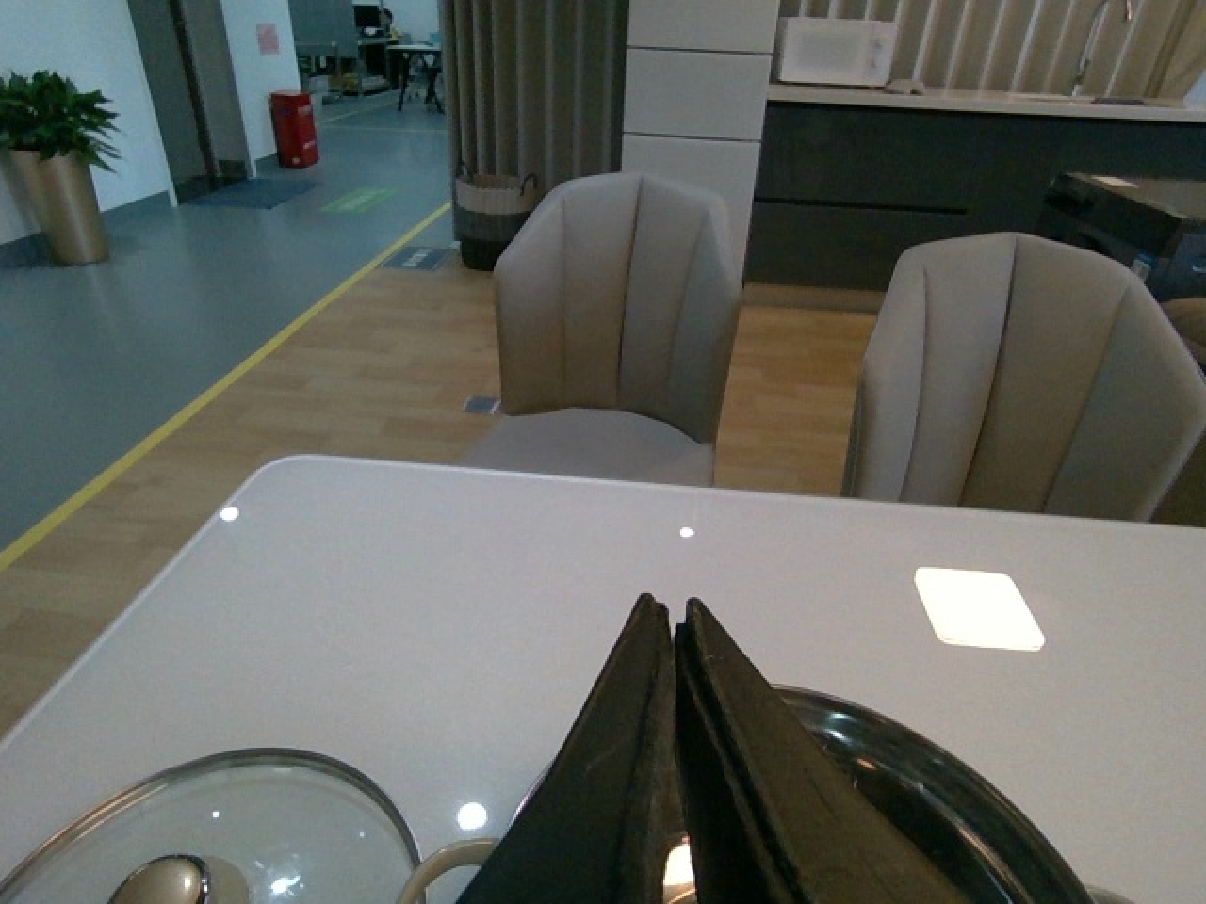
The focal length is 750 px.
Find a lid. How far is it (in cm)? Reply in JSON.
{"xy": [240, 827], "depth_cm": 44.3}
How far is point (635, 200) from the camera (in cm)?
132.6
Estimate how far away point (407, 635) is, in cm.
59.5
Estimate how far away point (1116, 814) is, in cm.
46.6
